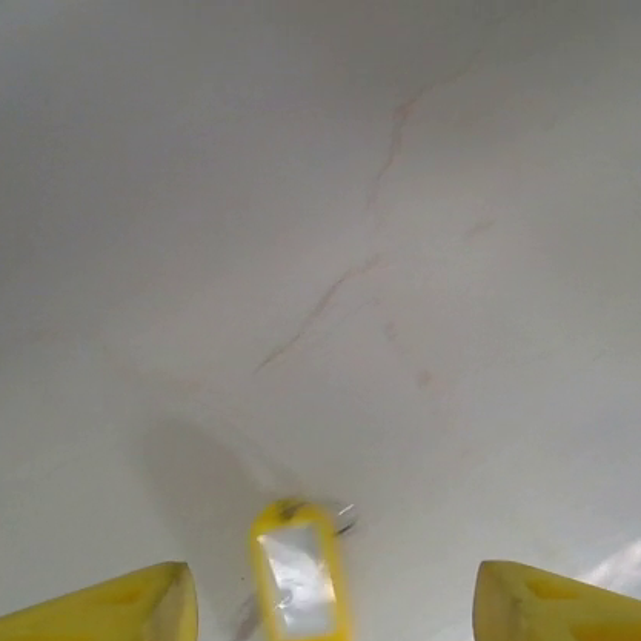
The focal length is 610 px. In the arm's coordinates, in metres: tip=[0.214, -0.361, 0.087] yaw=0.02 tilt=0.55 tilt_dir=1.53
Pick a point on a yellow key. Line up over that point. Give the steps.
Yellow key: at (297, 584)
Where the gripper would land: (325, 526)
Error right in the image ≈ -0.007 m
Error up in the image ≈ -0.015 m
Image right, in the arm's axes = (cos(yaw), sin(yaw)) = (cos(0.02), sin(0.02)) = (1.000, 0.020)
Image up, in the arm's axes = (-sin(yaw), cos(yaw)) = (-0.020, 1.000)
Move = error right × image right + error up × image up = -0.007 × (1.000, 0.020) + (-0.015) × (-0.020, 1.000) = (-0.007, -0.015) m
Target = tip + move = (0.214, -0.361) + (-0.007, -0.015) = (0.207, -0.376) m
Length of the move = √((-0.007)² + (-0.015)²) = 0.017 m
Lined up already (within 0.02 m)? 0.017 < 0.02, so yes
